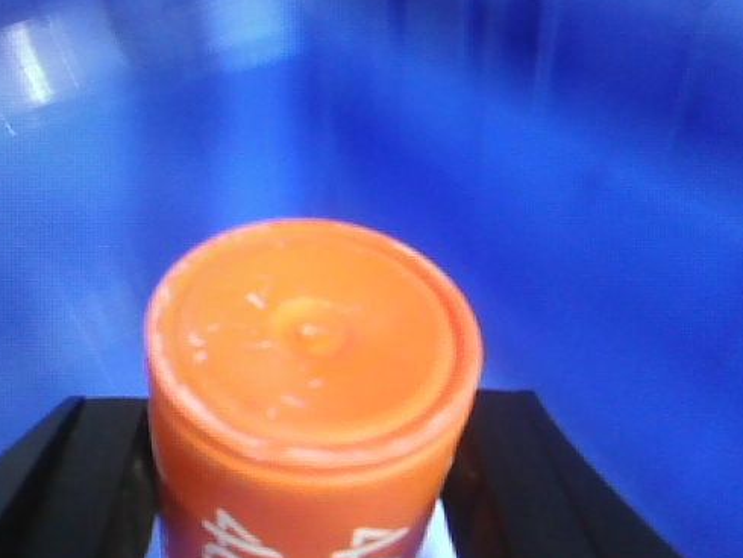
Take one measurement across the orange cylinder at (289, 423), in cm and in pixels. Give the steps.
Actual size ≈ 3.7 cm
Edge pixels: (150, 423), (463, 423)
Apparent size = 463 - 150 = 313 px
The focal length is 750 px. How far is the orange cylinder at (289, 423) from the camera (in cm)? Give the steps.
Distance = focal length × actual size / apparent size = 750 × 3.7 / 313 = 8.9 cm
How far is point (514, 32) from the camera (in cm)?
49.0
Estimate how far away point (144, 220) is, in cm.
42.1
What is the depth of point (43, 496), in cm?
8.8
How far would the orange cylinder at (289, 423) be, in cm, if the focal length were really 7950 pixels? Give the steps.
Distance = focal length × actual size / apparent size = 7950 × 3.7 / 313 = 94.0 cm
